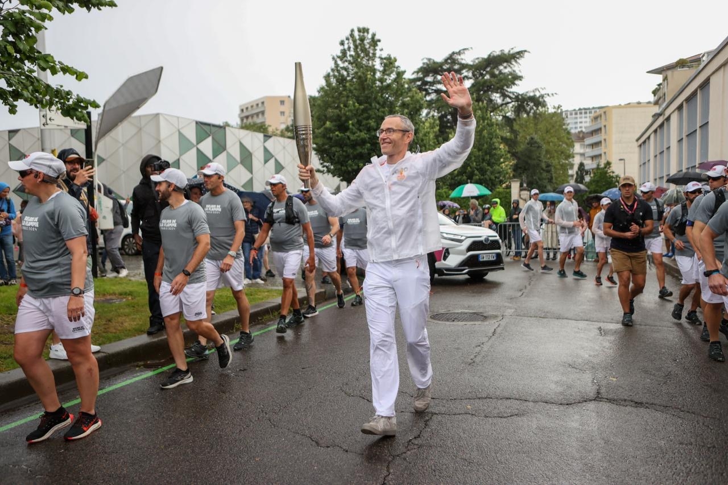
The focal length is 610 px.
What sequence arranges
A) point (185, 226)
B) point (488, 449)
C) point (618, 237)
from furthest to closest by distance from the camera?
point (618, 237) > point (185, 226) > point (488, 449)

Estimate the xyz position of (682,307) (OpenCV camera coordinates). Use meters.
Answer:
(4.37, 0.89, 8.45)

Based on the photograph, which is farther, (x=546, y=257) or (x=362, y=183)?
(x=546, y=257)

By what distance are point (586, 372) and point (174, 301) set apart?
12.4 ft

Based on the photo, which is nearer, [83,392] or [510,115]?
[83,392]

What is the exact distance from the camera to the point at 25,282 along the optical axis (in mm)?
4246

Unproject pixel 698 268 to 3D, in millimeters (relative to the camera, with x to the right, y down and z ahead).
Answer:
(3983, 305, 7316)

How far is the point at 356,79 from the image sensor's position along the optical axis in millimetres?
30484

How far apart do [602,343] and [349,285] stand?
6350mm

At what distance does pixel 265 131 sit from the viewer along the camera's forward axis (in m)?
74.1

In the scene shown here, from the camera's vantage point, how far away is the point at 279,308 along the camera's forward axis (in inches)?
368

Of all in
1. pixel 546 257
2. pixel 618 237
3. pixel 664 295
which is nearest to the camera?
pixel 618 237

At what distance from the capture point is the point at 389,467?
3.59m

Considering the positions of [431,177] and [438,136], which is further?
[438,136]

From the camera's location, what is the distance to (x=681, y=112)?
30.4 meters

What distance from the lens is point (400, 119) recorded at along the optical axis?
4277 mm

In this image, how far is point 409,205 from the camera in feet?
13.7

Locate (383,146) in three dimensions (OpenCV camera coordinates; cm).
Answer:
(13, -66, 419)

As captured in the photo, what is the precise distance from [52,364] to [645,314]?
25.2ft

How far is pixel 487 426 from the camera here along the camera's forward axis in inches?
167

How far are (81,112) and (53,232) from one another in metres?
3.65

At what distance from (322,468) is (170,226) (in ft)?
9.12

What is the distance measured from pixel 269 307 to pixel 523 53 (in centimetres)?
4437
